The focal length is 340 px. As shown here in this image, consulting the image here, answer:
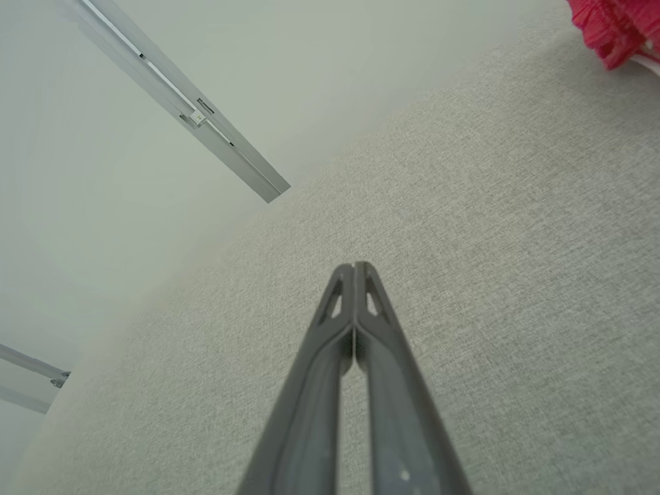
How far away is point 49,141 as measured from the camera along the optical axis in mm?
682

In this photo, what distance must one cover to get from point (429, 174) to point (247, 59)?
51.8 cm

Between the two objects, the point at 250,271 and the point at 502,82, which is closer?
the point at 502,82

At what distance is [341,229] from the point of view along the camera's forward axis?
0.942 feet

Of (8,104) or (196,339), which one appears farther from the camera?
(8,104)

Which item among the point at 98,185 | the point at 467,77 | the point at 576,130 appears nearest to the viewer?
the point at 576,130

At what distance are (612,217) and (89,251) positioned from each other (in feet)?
3.362

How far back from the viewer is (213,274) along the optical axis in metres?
0.412

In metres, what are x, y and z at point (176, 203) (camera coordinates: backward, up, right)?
(-0.796, 0.103, -0.354)

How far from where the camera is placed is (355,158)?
368 millimetres

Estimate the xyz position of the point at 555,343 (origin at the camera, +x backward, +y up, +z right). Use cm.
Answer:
(-14.1, -4.1, 9.7)

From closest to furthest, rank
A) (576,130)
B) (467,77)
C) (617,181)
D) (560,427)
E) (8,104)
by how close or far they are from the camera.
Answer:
(560,427)
(617,181)
(576,130)
(467,77)
(8,104)

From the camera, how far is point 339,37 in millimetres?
605

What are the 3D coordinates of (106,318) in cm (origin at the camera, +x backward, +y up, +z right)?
(-102.2, -21.2, -66.3)

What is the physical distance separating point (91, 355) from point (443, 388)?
0.590 m

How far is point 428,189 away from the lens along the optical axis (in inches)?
9.78

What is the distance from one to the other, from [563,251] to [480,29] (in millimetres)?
624

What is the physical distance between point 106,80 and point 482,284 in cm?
74.4

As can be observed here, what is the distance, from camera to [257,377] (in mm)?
241

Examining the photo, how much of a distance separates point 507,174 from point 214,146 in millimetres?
642

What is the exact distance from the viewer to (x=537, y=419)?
0.130m

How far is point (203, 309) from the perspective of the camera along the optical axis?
364 millimetres
